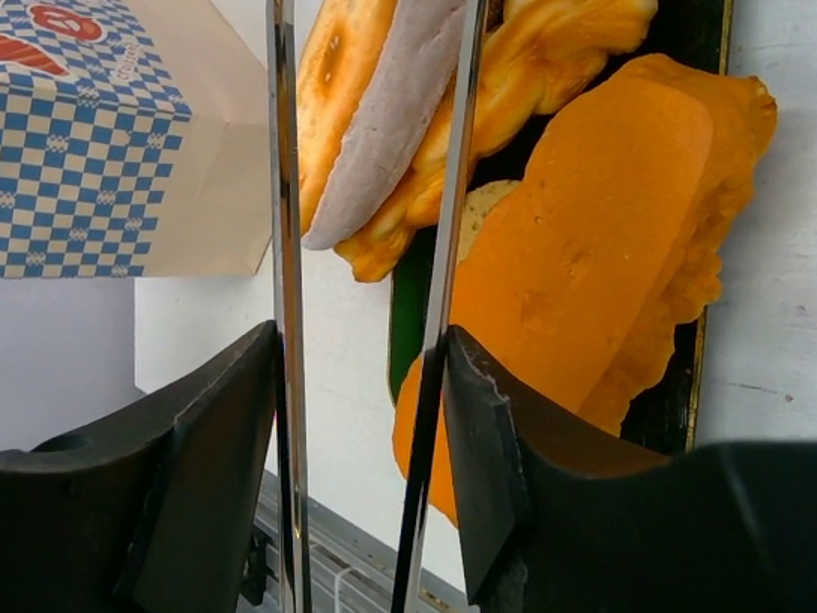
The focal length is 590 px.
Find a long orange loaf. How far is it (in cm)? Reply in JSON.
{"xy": [581, 274], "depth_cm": 21.9}
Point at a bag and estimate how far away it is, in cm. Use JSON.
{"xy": [87, 119], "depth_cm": 36.3}
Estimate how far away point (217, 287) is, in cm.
60.4
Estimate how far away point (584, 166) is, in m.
0.217
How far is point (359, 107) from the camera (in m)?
0.265
